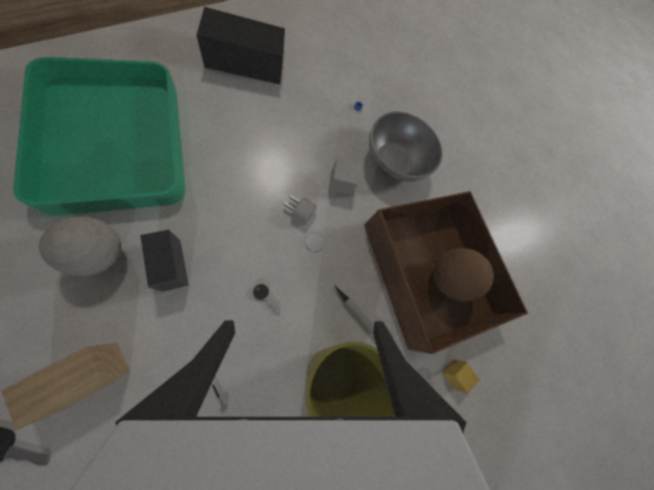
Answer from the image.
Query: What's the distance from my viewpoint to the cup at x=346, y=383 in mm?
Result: 279
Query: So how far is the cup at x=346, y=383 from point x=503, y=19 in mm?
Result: 860
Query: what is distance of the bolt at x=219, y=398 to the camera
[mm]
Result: 248
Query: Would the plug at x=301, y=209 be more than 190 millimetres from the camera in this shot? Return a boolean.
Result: True
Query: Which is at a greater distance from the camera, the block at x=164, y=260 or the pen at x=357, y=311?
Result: pen
